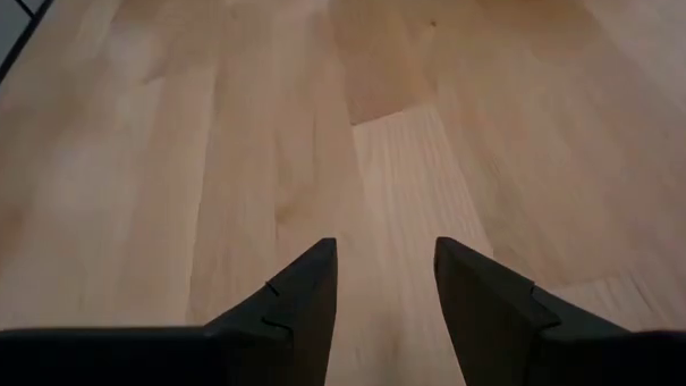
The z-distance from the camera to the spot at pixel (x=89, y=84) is 30.3 centimetres.
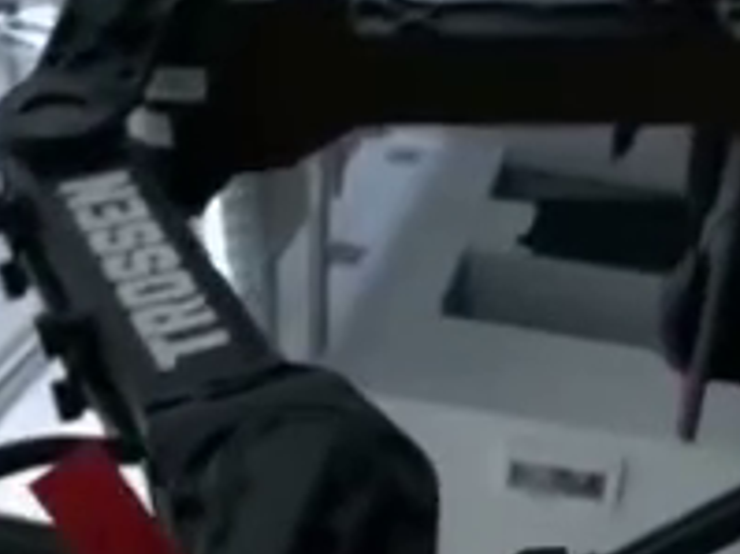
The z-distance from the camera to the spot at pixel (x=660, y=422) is 407.3 centimetres.
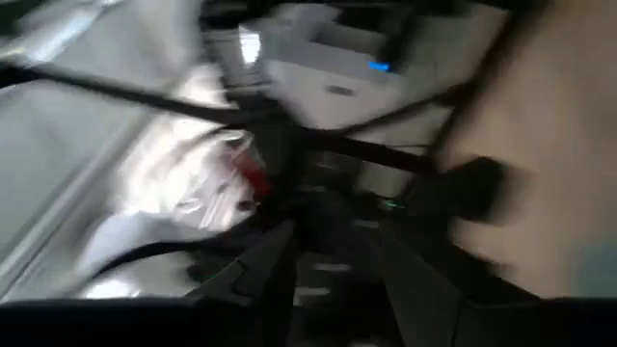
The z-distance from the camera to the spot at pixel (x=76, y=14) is 193.9 centimetres.
